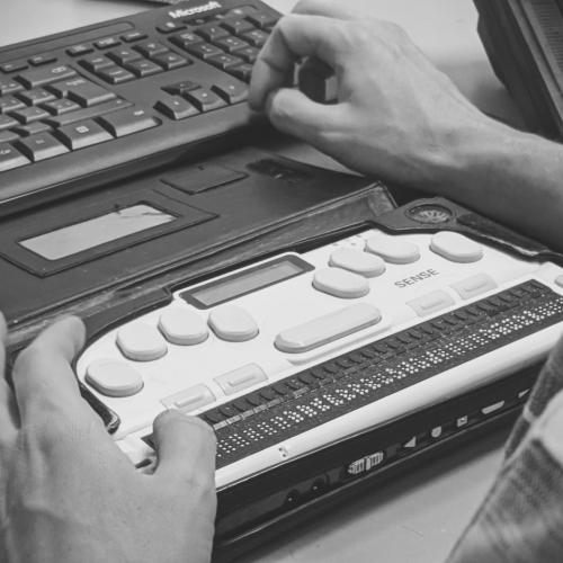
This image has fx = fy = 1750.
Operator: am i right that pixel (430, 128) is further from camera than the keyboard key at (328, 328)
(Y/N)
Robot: Y
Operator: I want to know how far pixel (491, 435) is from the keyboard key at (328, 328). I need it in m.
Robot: about 0.084 m
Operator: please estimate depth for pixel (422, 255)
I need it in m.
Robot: about 0.820 m
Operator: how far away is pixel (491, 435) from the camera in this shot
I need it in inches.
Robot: about 29.7 in
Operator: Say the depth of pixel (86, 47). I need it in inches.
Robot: about 39.1 in
